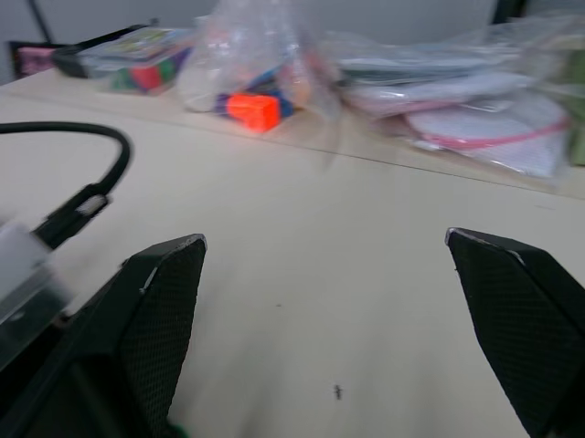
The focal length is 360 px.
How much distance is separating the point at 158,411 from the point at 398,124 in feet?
1.374

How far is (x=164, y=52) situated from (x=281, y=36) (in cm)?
25.6

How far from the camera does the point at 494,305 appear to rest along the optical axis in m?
0.079

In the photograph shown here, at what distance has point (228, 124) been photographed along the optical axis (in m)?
0.487

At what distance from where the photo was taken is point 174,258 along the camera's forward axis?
7.8cm

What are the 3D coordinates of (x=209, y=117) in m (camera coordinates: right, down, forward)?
(-0.118, -0.140, 0.511)

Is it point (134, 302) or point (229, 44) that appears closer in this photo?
point (134, 302)

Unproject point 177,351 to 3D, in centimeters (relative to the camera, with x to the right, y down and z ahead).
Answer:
(-2.5, 3.0, 7.8)

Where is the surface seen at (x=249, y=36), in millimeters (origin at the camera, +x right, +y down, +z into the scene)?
(-51, -215, 427)

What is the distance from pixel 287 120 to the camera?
48.1 cm

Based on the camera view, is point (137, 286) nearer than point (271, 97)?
Yes

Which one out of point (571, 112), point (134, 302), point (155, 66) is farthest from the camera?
point (155, 66)

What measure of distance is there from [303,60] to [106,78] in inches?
14.23

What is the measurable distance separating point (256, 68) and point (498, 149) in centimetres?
28.6

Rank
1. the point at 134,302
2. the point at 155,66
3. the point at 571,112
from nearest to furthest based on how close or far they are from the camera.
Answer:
the point at 134,302, the point at 571,112, the point at 155,66

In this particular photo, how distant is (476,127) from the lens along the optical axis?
383 mm

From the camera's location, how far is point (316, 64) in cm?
42.1

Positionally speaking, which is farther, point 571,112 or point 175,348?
point 571,112

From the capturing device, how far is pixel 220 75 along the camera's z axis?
0.454 m

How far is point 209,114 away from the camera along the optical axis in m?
0.520

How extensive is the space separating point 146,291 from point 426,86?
0.436 metres

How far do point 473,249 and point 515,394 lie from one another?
0.108ft

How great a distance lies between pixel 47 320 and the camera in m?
0.119
